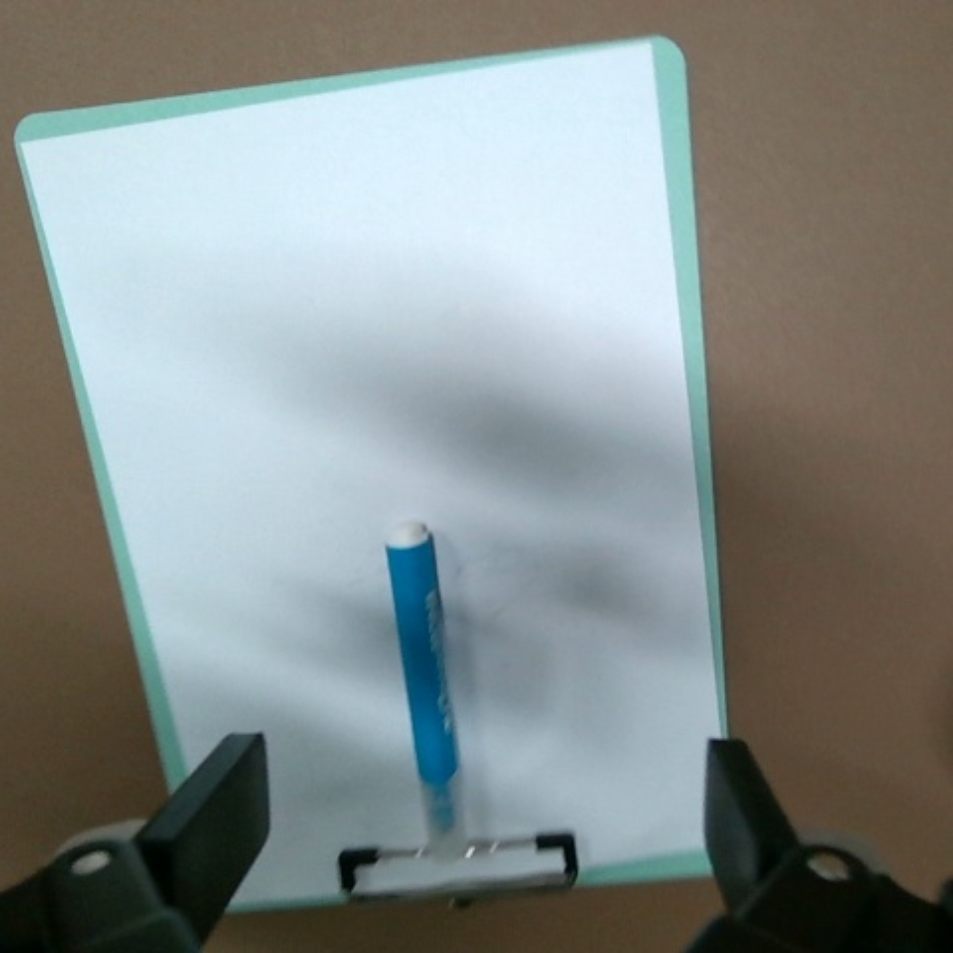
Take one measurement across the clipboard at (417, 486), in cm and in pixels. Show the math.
Actual size ≈ 22.2 cm
Edge pixels: (108, 524), (709, 452)
Size in the image = √((709 - 108)² + (524 - 452)²) = 605 px
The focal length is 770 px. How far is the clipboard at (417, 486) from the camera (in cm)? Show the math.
Depth = focal length · actual size / size in the image = 770 · 22.2 / 605 = 28.3 cm
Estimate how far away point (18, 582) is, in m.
0.289
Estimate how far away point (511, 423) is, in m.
0.271
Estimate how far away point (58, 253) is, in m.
0.262
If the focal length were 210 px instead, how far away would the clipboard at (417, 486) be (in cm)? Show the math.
Depth = focal length · actual size / size in the image = 210 · 22.2 / 605 = 7.7 cm
